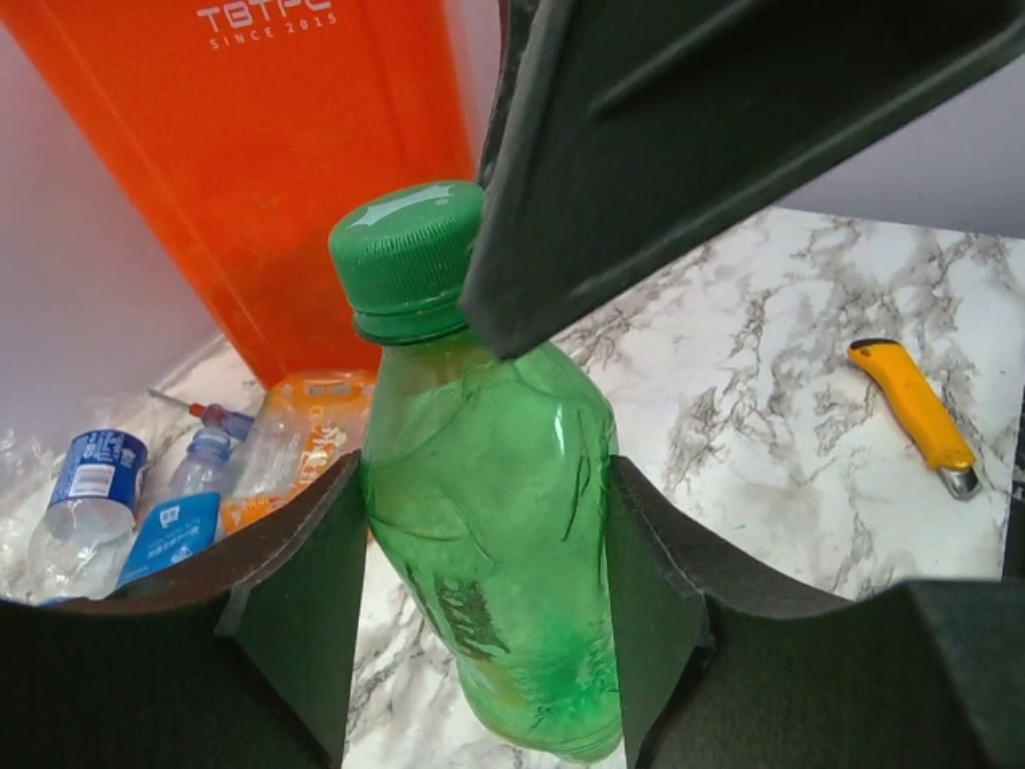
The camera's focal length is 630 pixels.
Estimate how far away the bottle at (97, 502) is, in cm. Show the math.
Physical span ≈ 6.1 cm
Edges: (55, 486), (134, 517)
Apparent span = sqrt((134 - 55)^2 + (517 - 486)^2) = 85 px
Depth = focal length * physical span / apparent span = 630 * 6.1 / 85 = 45.2 cm
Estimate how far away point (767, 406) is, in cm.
49.3
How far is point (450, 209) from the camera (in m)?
0.104
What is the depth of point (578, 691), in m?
0.157
